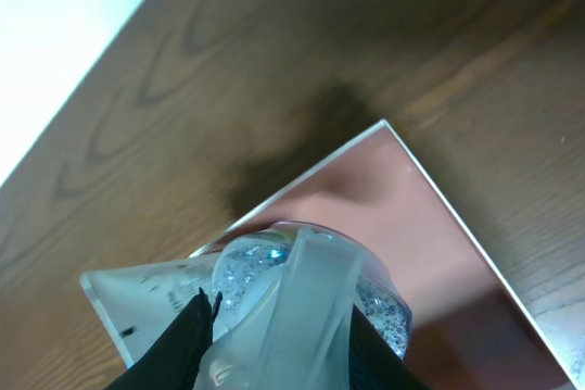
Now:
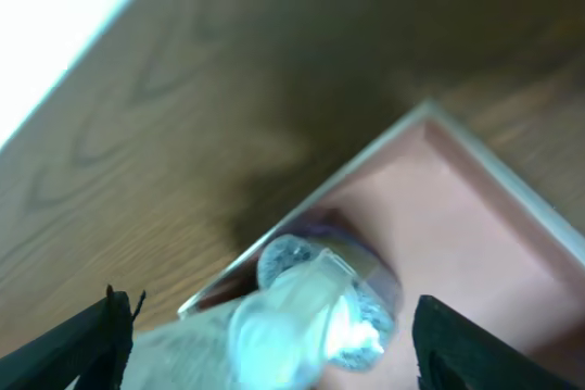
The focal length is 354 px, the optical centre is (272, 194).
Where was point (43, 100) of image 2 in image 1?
[63, 106]
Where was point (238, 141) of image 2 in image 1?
[225, 136]
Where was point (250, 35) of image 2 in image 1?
[231, 47]
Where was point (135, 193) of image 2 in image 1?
[143, 182]
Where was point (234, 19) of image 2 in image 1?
[219, 33]
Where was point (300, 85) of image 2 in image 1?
[272, 88]
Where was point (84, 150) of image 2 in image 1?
[99, 148]
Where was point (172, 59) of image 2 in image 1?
[169, 68]
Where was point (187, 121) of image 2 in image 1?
[183, 120]
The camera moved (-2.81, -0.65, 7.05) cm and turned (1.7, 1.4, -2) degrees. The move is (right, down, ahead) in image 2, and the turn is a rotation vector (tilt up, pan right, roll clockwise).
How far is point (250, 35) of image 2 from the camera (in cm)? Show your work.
Match in image 1: (231, 47)
Lens distortion: small
With the camera's turn undone = (231, 47) rotated by (-1.7, -1.4, 2) degrees = (228, 57)
Disparity in x = 228 - 250 = -22 px
Pixels from centre = 228 - 272 = -44 px
Depth = (focal length * move right - pixels from centre * move ahead) / disparity = (354 * (-2.81) - (-44) * 7.05) / (-22) = (-994.74 - (-310.2)) / (-22) = -684.54 / (-22) = 31.1 cm
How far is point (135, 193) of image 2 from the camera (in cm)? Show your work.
Match in image 1: (143, 182)
Lens distortion: small
With the camera's turn undone = (143, 182) rotated by (-1.7, -1.4, 2) degrees = (134, 188)
Disparity in y = 188 - 193 = -5 px, too small to triangulate
Depth by eye ~ 36.1 cm
